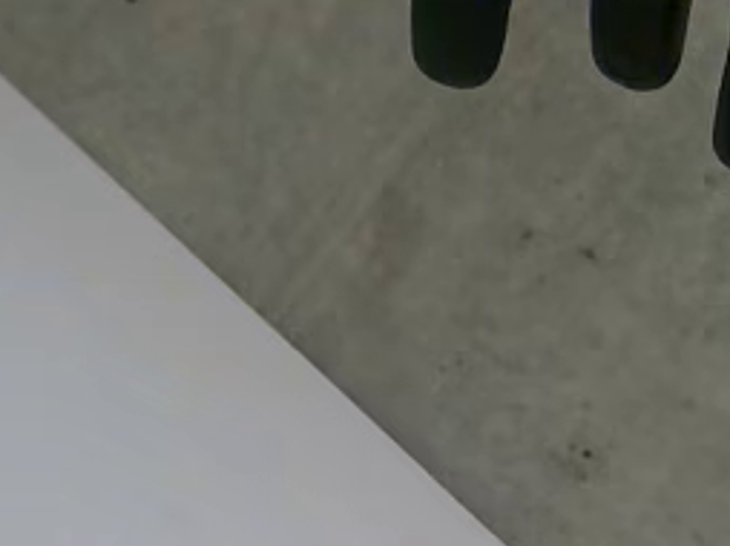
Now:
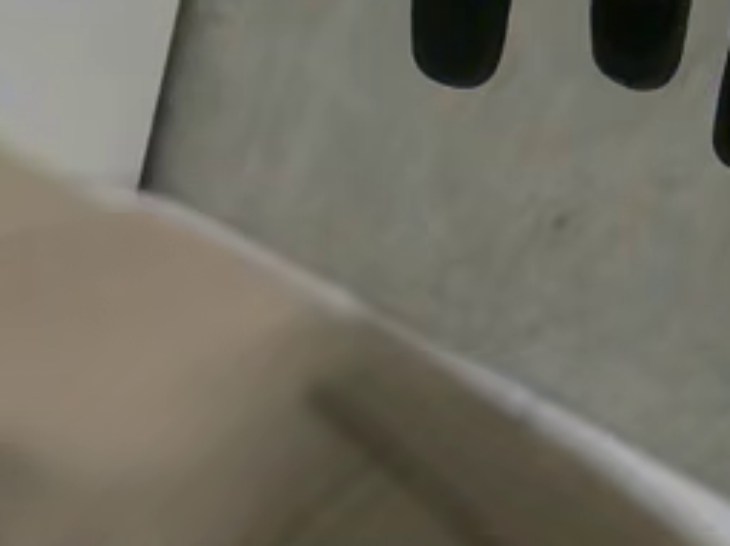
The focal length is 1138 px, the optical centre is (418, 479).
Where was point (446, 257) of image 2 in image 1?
[26, 0]
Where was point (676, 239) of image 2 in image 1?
[220, 45]
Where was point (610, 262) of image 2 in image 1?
[164, 49]
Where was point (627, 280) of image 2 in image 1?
[175, 69]
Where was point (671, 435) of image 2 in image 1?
[184, 211]
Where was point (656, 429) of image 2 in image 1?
[174, 203]
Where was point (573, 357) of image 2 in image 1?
[118, 124]
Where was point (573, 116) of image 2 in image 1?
out of view
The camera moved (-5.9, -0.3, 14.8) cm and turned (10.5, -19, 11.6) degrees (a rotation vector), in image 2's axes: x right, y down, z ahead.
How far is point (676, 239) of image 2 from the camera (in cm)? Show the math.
Match in image 1: (220, 45)
Lens distortion: small
With the camera's turn undone = (220, 45) rotated by (-10.5, 19, -11.6) degrees = (541, 283)
Disparity in x = 541 - 676 = -135 px
Pixels from centre = 541 - 418 = 123 px
Depth = (focal length * move right - pixels from centre * move ahead) / disparity = (1138 * (-5.9) - 123 * 14.8) / (-135) = (-6714.2 - 1820.4) / (-135) = -8534.6 / (-135) = 63.2 cm
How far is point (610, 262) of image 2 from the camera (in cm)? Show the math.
Match in image 1: (164, 49)
Lens distortion: small
With the camera's turn undone = (164, 49) rotated by (-10.5, 19, -11.6) degrees = (492, 301)
Disparity in x = 492 - 610 = -118 px
Pixels from centre = 492 - 418 = 74 px
Depth = (focal length * move right - pixels from centre * move ahead) / disparity = (1138 * (-5.9) - 74 * 14.8) / (-118) = (-6714.2 - 1095.2) / (-118) = -7809.4 / (-118) = 66.2 cm
